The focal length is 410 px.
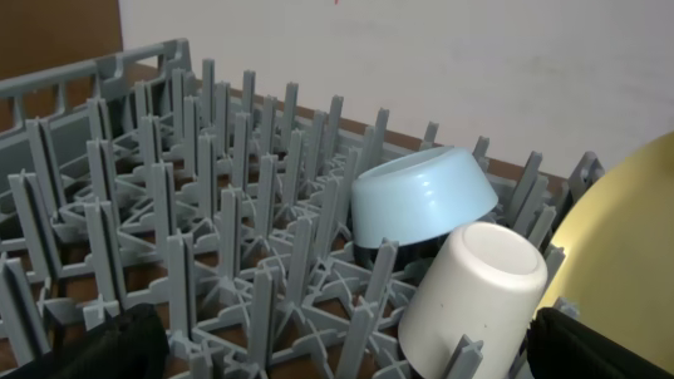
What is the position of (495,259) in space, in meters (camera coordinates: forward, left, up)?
(0.220, -0.086, -0.038)

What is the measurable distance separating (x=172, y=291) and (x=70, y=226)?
138 millimetres

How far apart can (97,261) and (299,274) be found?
12.3 centimetres

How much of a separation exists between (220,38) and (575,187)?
535 millimetres

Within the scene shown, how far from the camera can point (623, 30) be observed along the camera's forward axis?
481 millimetres

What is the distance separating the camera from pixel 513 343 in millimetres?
228

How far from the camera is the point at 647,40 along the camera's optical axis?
0.479m

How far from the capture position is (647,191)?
0.284m

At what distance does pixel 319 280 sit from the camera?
32.4 centimetres

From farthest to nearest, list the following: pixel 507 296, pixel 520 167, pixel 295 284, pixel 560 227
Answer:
pixel 520 167
pixel 560 227
pixel 295 284
pixel 507 296

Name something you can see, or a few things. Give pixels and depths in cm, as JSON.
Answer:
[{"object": "smooth white cup", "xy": [476, 288], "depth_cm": 21.3}]

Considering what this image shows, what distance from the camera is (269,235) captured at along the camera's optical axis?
13.75 inches

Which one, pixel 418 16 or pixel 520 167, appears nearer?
pixel 418 16

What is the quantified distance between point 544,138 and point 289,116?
1.192 ft

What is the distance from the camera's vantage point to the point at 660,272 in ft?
0.791

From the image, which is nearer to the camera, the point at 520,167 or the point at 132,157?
the point at 132,157

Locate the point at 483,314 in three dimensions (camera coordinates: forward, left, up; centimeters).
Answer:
(21.4, -7.8, -6.6)

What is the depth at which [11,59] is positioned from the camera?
1.739 feet
